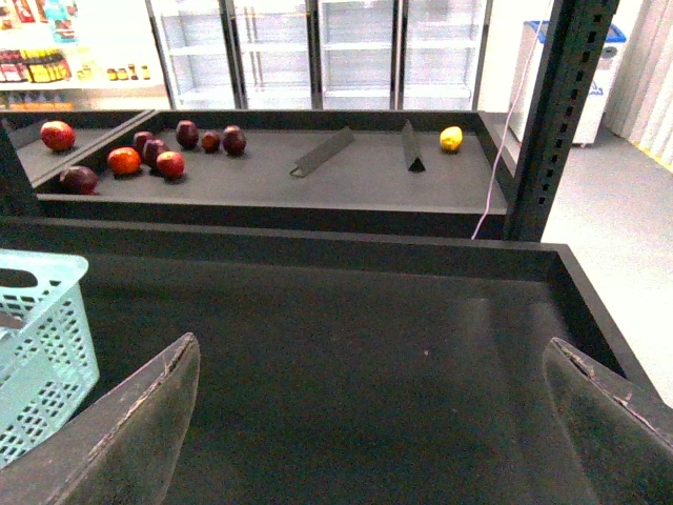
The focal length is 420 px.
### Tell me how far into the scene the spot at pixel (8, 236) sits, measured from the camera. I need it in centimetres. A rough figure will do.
89 centimetres.

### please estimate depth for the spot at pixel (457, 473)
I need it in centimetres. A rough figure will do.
48 centimetres.

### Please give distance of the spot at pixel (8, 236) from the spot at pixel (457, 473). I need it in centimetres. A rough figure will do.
98 centimetres.

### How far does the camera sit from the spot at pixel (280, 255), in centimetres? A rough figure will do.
82 centimetres.

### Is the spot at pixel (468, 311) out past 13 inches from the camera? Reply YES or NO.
YES.

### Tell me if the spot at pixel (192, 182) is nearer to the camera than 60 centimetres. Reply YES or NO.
NO.

